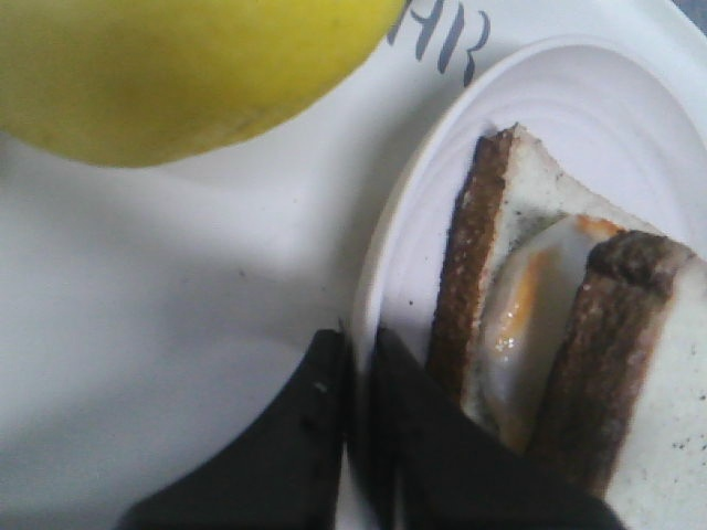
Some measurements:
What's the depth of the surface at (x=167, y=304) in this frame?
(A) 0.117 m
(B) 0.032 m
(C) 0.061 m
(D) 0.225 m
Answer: A
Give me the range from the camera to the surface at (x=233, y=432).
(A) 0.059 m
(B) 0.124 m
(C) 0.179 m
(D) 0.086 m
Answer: B
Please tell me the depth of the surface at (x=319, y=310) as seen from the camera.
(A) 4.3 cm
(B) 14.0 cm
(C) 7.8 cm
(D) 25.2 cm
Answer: B
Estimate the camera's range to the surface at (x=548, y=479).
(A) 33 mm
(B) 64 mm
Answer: B
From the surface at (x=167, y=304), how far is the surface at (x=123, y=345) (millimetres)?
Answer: 12 mm
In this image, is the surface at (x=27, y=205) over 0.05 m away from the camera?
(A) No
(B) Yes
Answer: B
